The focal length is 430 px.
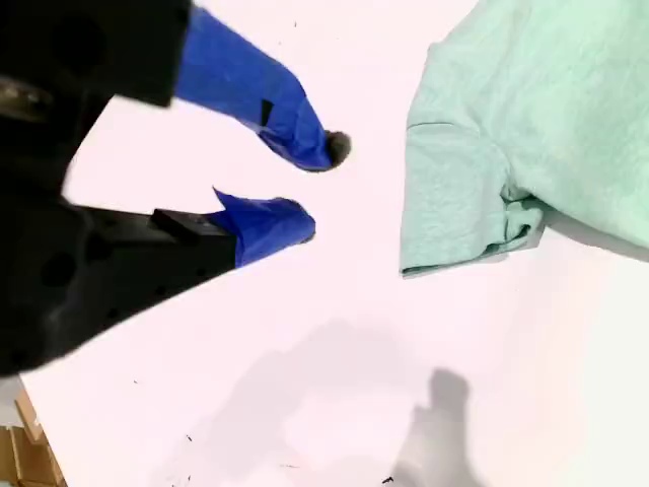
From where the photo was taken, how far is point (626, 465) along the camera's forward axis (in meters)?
0.12

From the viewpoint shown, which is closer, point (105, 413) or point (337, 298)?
point (337, 298)

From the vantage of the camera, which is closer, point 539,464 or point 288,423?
point 539,464

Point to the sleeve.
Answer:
(456,193)

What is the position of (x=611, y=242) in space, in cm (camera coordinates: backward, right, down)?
(-14.0, 8.3, 0.3)

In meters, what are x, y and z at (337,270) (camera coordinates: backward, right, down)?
(-0.217, -0.005, 0.020)

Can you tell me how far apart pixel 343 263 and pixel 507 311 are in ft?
0.28

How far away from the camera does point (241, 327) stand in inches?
9.85

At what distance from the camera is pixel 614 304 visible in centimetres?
13.3

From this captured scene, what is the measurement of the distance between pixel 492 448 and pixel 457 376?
1.00 inches

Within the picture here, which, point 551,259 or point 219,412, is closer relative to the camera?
point 551,259

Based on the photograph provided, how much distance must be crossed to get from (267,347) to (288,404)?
0.120 ft

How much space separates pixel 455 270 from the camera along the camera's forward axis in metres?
0.17

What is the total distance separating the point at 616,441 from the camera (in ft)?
0.40

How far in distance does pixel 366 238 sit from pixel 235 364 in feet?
0.35

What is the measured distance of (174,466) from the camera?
0.788 ft

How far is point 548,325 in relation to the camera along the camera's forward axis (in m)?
0.14

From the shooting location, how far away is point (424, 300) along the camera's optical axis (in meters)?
0.18
